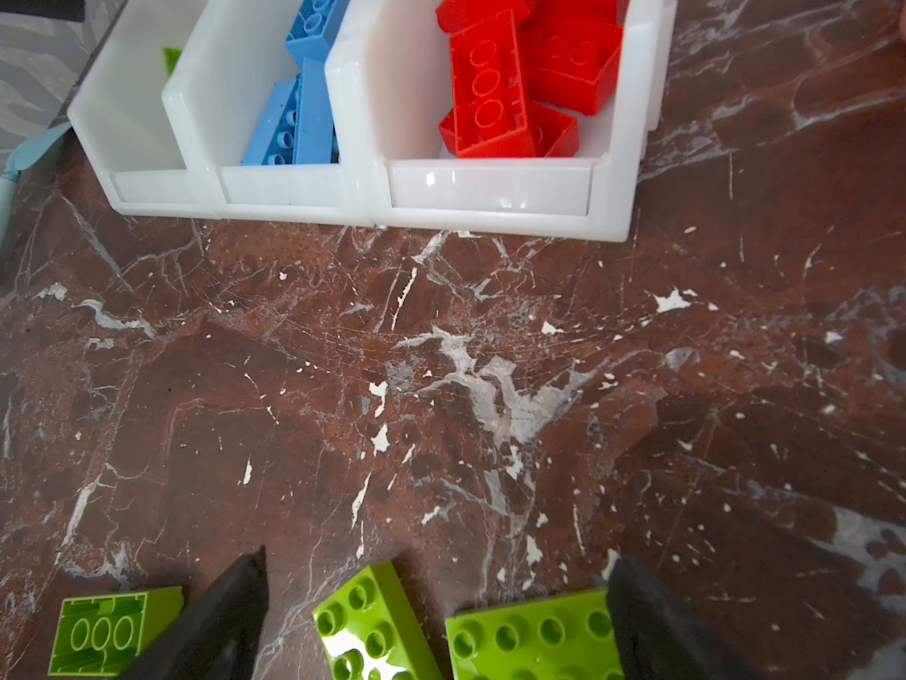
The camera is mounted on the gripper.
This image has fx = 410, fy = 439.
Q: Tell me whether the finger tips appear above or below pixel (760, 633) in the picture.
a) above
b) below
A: a
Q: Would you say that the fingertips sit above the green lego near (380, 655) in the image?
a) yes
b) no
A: a
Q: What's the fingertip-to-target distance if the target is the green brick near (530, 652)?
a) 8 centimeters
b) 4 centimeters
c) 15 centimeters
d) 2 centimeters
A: a
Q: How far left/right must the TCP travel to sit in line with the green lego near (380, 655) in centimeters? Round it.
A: 2 centimeters left
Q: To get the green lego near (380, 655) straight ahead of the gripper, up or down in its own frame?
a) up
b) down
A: b
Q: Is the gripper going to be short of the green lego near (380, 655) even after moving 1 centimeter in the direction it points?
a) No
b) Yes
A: b
